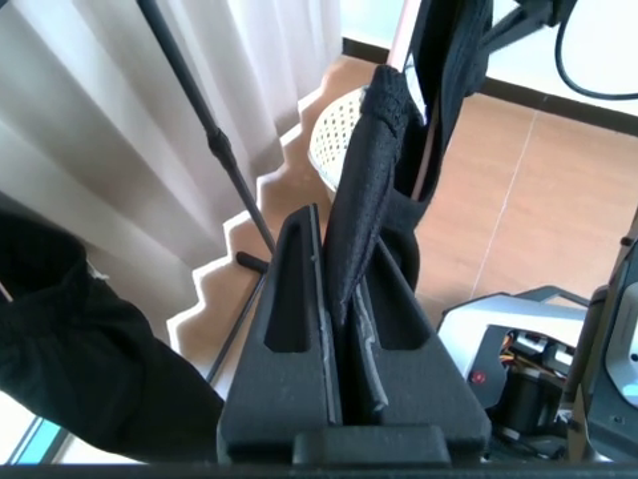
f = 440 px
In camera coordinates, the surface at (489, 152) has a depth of 1.55 m.
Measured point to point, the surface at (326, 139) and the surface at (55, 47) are 0.89 m apart.
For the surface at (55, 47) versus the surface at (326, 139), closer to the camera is the surface at (55, 47).
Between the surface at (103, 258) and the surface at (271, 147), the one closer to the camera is the surface at (103, 258).
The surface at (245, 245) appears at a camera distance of 1.51 m.
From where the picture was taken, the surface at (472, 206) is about 1.47 m away.
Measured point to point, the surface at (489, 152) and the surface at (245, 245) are 0.92 m apart.
